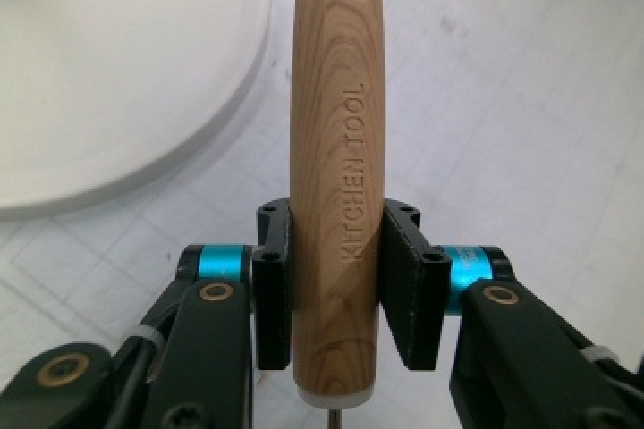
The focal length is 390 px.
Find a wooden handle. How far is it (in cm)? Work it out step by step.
Location: (337, 61)
Endpoints: (290, 204), (381, 204)
Size in pixels = 381 − 290 = 91 px
True size ≈ 2.0 cm
Depth = focal length × true size / size in pixels = 390 × 2.0 / 91 = 8.6 cm
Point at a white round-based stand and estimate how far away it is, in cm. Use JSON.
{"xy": [77, 92], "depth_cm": 14.8}
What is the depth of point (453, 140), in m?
0.184
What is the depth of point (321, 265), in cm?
8.1
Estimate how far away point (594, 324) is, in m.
0.172
